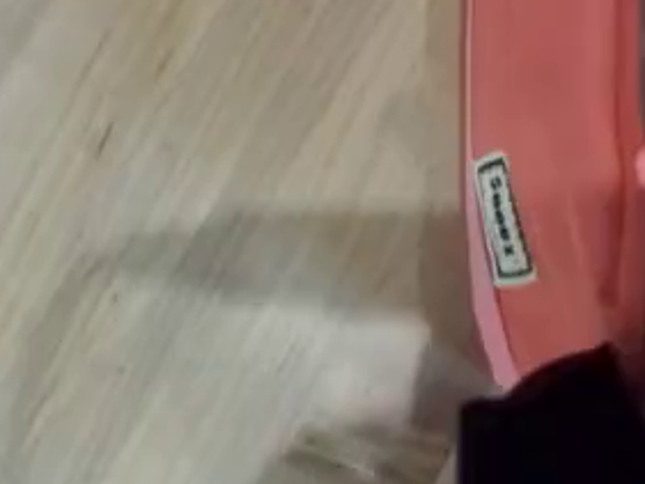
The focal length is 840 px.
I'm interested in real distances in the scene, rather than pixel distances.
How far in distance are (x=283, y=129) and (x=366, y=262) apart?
0.050 metres

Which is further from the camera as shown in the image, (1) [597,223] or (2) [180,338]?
(2) [180,338]

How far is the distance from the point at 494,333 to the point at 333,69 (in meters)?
0.109

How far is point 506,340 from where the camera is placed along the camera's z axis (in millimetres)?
212

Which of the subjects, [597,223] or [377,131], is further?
[377,131]

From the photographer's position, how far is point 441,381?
0.866 ft

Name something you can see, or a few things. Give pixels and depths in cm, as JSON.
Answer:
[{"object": "bag", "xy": [552, 154], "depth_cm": 19.1}]

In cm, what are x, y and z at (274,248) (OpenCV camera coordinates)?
(-1.5, 0.2, 27.3)

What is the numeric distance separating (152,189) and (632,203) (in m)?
0.159

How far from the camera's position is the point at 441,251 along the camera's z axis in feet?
0.881

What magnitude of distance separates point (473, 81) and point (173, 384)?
0.438ft

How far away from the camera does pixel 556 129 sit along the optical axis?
7.48 inches

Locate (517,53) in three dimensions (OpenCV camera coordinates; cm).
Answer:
(4.8, -4.6, 20.3)

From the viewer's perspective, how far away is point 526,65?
200mm

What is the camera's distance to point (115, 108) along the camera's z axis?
0.927 ft

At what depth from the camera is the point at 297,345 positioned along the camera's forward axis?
0.269m

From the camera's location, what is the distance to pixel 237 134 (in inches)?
10.95

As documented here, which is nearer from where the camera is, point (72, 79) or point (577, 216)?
point (577, 216)
